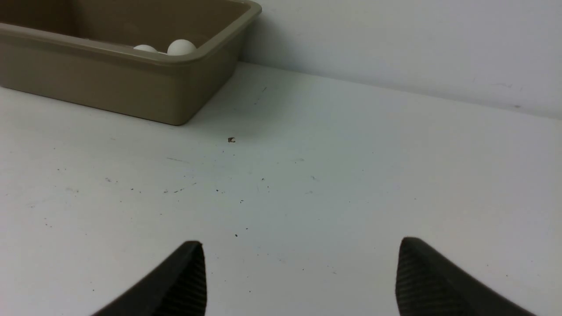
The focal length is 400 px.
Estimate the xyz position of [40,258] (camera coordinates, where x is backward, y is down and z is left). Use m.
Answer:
(-0.296, 0.069, 0.185)

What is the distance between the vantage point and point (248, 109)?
495mm

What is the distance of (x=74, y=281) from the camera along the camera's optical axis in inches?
11.13

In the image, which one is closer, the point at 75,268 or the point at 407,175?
the point at 75,268

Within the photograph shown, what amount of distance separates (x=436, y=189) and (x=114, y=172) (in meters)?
0.313

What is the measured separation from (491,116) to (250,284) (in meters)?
0.407

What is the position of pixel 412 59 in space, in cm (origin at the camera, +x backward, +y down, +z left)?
(-55.7, -14.8, -17.1)

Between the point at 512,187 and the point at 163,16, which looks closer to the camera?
the point at 512,187

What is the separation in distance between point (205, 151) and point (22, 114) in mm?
216

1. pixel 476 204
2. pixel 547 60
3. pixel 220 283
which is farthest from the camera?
pixel 547 60

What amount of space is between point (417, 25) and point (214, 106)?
11.33 inches

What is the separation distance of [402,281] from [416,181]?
1.011 ft

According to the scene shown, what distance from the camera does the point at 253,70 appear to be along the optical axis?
59.0cm

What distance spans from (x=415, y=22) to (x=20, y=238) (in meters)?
0.497

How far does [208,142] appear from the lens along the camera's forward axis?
1.415ft

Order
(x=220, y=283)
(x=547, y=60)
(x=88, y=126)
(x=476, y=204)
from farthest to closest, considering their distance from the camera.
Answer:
(x=547, y=60)
(x=88, y=126)
(x=476, y=204)
(x=220, y=283)

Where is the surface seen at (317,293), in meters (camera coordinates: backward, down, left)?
(-0.289, 0.093, -0.020)

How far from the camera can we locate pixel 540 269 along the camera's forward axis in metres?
0.325

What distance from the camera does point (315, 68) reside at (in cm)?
59.8

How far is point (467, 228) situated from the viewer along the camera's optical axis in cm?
35.6

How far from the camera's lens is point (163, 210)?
13.57 inches

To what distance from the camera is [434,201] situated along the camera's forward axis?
0.383 metres

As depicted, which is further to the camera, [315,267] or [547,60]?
[547,60]
